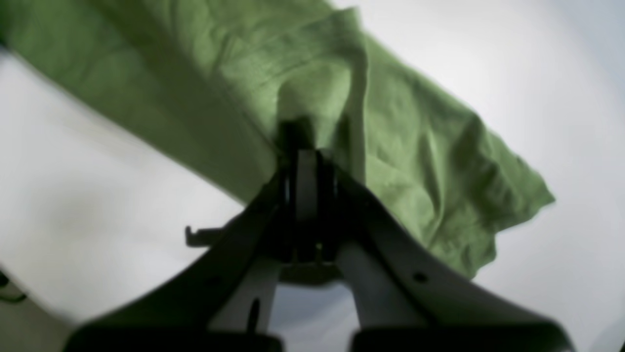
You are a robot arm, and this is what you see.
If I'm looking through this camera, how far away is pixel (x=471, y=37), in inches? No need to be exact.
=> 11
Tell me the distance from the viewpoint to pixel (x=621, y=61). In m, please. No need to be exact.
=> 0.34
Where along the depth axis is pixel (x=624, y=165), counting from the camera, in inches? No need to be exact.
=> 13
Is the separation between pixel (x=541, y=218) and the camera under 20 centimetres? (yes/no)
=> no
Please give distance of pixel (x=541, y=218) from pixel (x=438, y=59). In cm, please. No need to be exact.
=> 21
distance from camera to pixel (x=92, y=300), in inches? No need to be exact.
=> 8
